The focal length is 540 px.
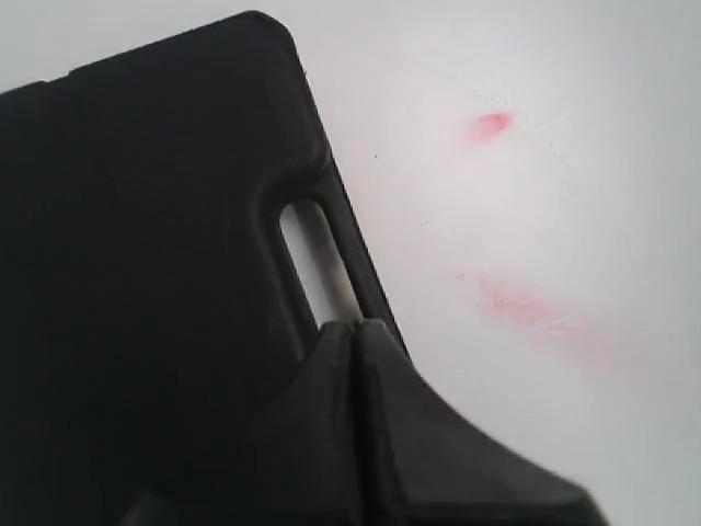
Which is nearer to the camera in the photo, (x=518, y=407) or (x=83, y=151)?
(x=83, y=151)

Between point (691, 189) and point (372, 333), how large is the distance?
0.28 meters

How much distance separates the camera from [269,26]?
0.26 m

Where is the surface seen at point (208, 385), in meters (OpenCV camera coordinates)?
(-0.062, 0.065, 0.239)

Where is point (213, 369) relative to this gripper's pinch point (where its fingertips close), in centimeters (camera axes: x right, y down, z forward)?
(-6.2, 2.6, 11.9)

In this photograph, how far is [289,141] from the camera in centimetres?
24.7

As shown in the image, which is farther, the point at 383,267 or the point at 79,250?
the point at 383,267

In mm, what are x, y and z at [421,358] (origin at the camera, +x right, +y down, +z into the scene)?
(40, 66, 298)

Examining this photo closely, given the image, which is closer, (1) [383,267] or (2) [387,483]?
(2) [387,483]

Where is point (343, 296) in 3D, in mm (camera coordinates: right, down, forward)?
(-3, 32, 298)

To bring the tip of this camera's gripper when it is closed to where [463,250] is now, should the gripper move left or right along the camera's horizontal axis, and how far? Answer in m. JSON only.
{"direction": "right", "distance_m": 0.063}

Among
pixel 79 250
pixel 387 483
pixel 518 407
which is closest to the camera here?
pixel 387 483

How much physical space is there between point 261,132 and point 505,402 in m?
0.20

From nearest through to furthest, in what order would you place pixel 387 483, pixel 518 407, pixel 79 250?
pixel 387 483 → pixel 79 250 → pixel 518 407

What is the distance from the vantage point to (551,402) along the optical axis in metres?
0.30

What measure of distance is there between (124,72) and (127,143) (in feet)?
0.11

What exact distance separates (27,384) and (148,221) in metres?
0.09

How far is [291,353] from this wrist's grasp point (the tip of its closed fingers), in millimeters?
126

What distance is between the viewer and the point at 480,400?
0.30 meters

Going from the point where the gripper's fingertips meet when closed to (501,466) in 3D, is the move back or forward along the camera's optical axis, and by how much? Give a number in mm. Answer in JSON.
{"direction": "back", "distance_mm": 57}

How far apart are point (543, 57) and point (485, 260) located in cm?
12.2

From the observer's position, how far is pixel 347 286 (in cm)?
29.8

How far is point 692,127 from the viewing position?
314 mm

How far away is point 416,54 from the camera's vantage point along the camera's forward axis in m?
0.31

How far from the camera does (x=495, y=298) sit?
30.2 centimetres

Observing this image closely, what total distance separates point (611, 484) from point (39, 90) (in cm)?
35.1

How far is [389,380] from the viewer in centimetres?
8.8
